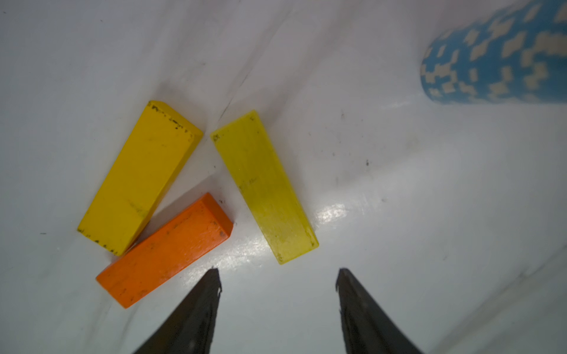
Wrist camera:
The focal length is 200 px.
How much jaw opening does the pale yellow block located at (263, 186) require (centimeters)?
2.8
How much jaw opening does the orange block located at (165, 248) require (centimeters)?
2.8
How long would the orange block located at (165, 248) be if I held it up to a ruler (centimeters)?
9.0
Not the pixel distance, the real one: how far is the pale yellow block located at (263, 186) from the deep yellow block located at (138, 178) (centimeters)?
7.2
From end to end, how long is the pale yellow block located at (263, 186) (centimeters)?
8.5
